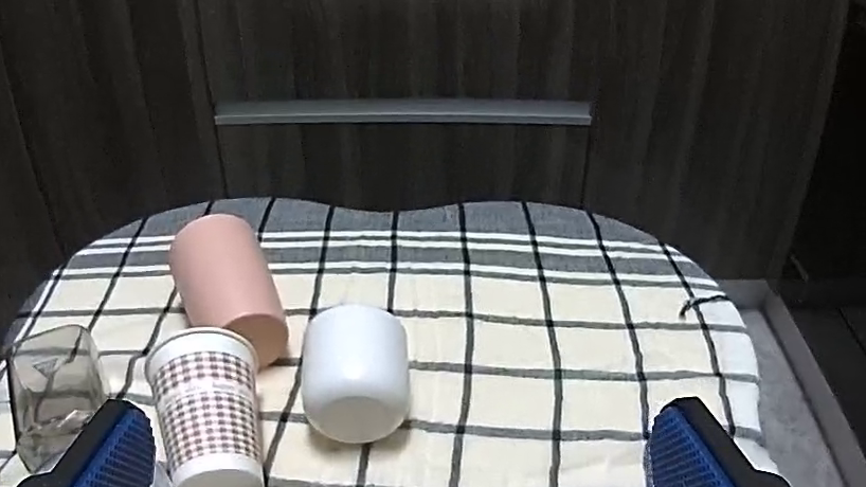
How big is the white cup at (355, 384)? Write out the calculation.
Real size ≈ 8.5 cm
Opposite edges: (355, 305), (355, 443)
Size in pixels = 443 − 305 = 138 px
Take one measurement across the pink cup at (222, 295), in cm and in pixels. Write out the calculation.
Real size ≈ 6.6 cm
Opposite edges: (185, 309), (272, 277)
Size in pixels = √((272 − 185)² + (309 − 277)²) = 93 px
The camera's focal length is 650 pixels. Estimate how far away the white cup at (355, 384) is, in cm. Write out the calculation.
Depth = focal length × real size / size in pixels = 650 × 8.5 / 138 = 40.0 cm
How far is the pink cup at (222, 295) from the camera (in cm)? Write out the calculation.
Depth = focal length × real size / size in pixels = 650 × 6.6 / 93 = 46.1 cm
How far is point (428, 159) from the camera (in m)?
1.03
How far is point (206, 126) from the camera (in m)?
1.02
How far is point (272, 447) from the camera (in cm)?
39.3
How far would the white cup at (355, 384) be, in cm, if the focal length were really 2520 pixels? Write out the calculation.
Depth = focal length × real size / size in pixels = 2520 × 8.5 / 138 = 155.2 cm
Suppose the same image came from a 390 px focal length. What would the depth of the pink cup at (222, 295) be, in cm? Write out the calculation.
Depth = focal length × real size / size in pixels = 390 × 6.6 / 93 = 27.7 cm
